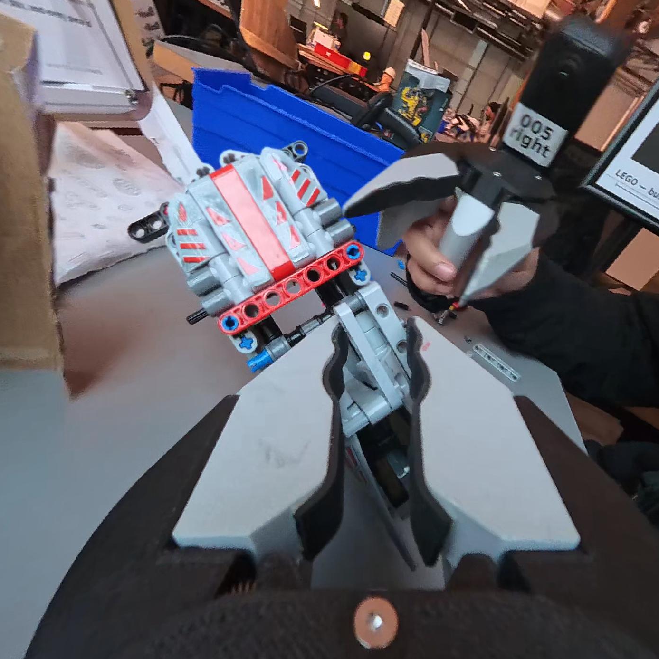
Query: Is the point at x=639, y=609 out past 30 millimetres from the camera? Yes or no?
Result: yes
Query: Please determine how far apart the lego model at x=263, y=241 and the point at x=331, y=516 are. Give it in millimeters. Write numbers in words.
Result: ninety millimetres
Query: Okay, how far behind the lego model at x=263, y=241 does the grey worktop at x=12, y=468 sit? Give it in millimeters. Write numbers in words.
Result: thirty-one millimetres
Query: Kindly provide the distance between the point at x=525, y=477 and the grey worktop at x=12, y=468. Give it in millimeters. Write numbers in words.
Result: one hundred eighty-five millimetres
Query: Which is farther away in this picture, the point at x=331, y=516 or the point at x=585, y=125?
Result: the point at x=585, y=125
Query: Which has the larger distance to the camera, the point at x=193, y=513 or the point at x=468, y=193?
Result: the point at x=468, y=193
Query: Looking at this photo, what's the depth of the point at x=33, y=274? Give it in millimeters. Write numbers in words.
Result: one hundred sixty-seven millimetres
